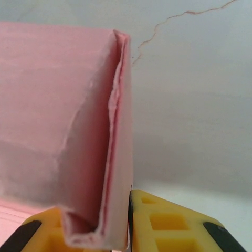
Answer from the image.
Distance, please: fingertips to the thin crack at (187, 12). Answer: About 148 mm.
